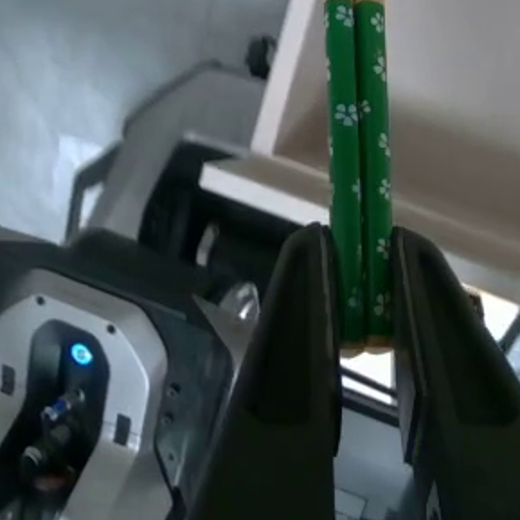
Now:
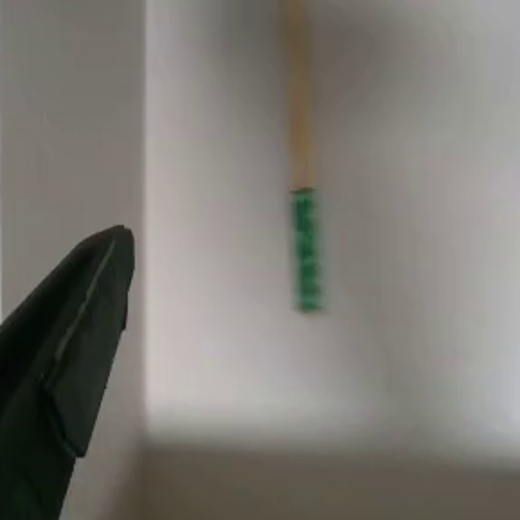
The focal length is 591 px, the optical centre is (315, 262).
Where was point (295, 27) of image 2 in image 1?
out of view
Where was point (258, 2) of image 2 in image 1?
out of view
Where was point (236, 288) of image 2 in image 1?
out of view
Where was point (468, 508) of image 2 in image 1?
out of view
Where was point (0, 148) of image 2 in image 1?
out of view
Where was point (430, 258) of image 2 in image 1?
out of view
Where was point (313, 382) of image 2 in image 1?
[454, 74]
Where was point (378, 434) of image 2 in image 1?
[483, 120]
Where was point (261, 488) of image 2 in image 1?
[397, 136]
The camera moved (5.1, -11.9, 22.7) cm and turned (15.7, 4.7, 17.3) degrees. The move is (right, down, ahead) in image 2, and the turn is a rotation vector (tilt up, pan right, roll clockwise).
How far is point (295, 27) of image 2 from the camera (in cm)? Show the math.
Match in image 1: out of view, so can't triangulate
Depth ≈ 33.5 cm
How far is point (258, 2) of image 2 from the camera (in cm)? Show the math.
Match in image 1: out of view, so can't triangulate
Depth ≈ 33.6 cm
